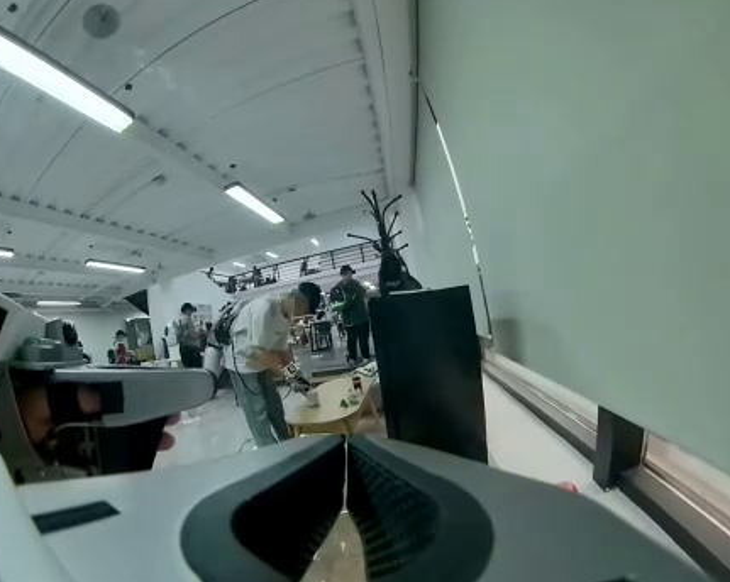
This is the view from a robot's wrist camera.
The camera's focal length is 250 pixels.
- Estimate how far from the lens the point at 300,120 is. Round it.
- Maybe 1.98 m.
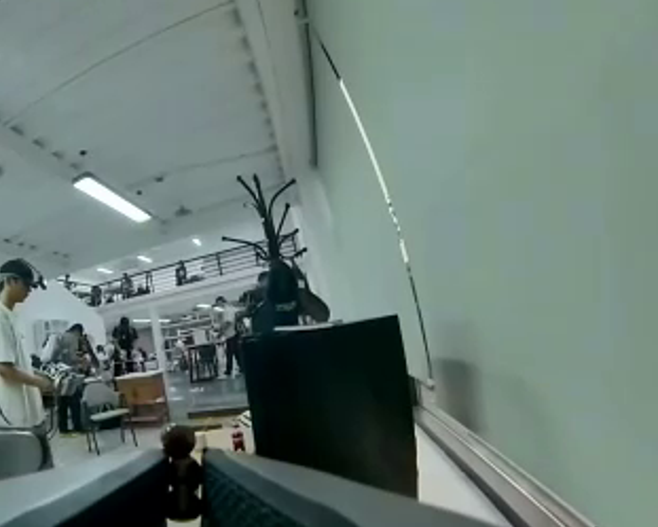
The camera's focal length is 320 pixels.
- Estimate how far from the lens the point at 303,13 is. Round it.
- Maybe 1.41 m.
